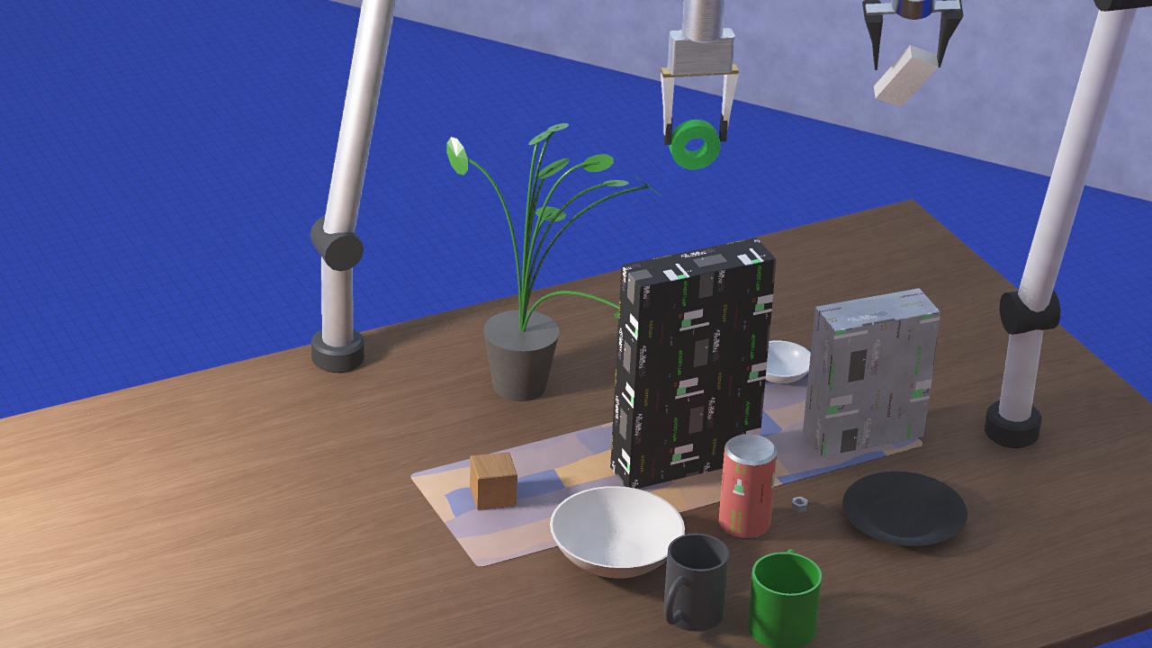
Need depth of the block at (905, 76) from the camera. A rough figure will do. Say it as you would aloud.
Answer:
three hundred ninety-six centimetres
Need depth of the surface at (1033, 357) from the camera. A rough figure will do. Say it as you would aloud.
Answer:
three hundred seventy centimetres
Need depth of the plate at (904, 508) from the camera. A rough figure will do. Say it as you would aloud.
Answer:
three hundred sixty-three centimetres
Need depth of the mug at (784, 600) from the camera. A rough figure will do. Say it as you would aloud.
Answer:
three hundred thirty-five centimetres
Need depth of the surface at (909, 403) from the camera. A rough figure will do. Say it as you would aloud.
Answer:
three hundred seventy-three centimetres
Need depth of the surface at (794, 499) from the camera. A rough figure will do. Say it as you would aloud.
Answer:
three hundred sixty-three centimetres
what's the real distance the surface at (794, 499) to the plate at (904, 508)
A rough figure will do. Say it as you would aloud.
Answer:
fourteen centimetres
